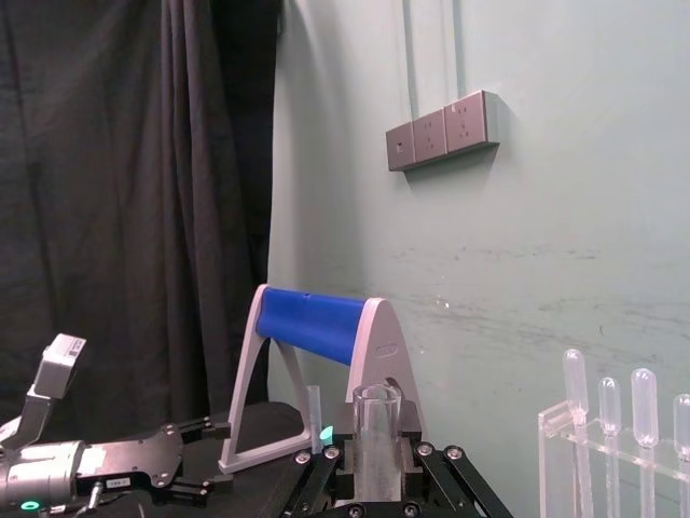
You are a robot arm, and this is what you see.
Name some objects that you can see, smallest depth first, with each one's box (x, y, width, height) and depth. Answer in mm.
- clear plastic pipette: [631, 368, 28, 150], 285 mm
- clear plastic pipette: [598, 378, 23, 140], 305 mm
- clear plastic pipette: [563, 349, 30, 169], 318 mm
- blue and white stand: [219, 285, 207, 189], 415 mm
- pink wall socket: [444, 91, 48, 62], 729 mm
- pink wall socket: [412, 109, 35, 54], 804 mm
- pink wall socket: [386, 122, 29, 49], 878 mm
- black curtain: [0, 0, 279, 440], 1180 mm

